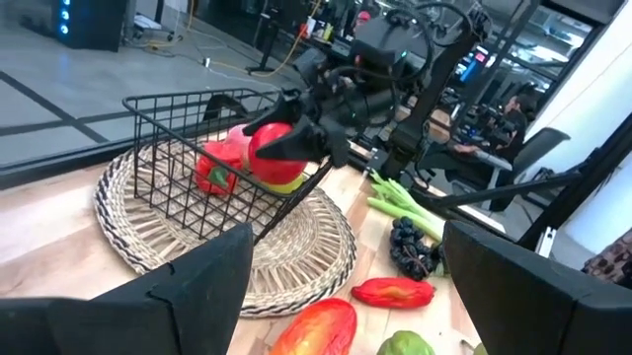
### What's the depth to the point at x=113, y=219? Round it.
36 centimeters

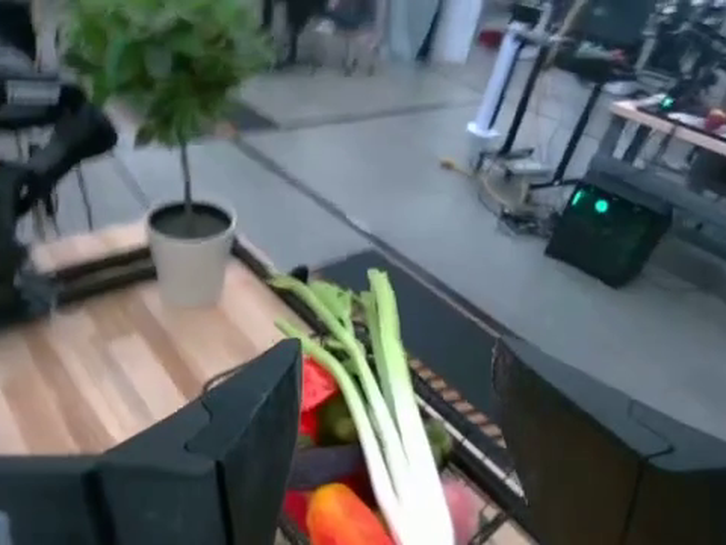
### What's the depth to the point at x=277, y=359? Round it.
9 centimeters

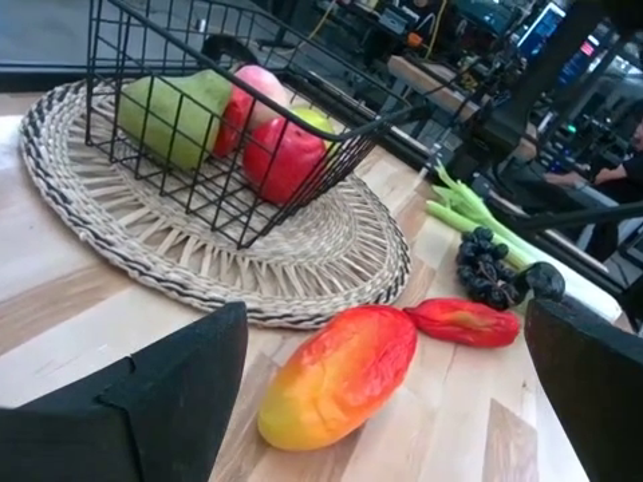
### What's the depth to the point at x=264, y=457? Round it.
23 centimeters

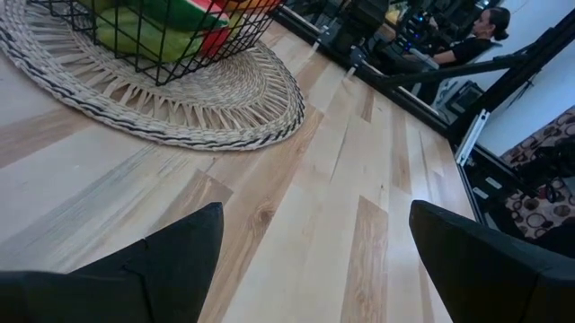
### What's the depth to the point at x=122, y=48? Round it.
31 centimeters

